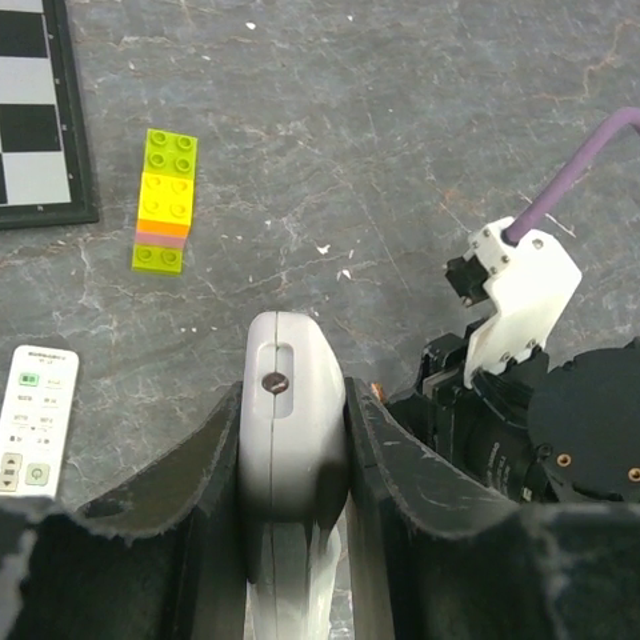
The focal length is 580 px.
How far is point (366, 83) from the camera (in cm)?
49.8
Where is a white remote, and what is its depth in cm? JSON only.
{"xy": [44, 367], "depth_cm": 33.0}
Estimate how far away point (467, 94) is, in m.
0.536
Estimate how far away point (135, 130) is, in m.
0.413
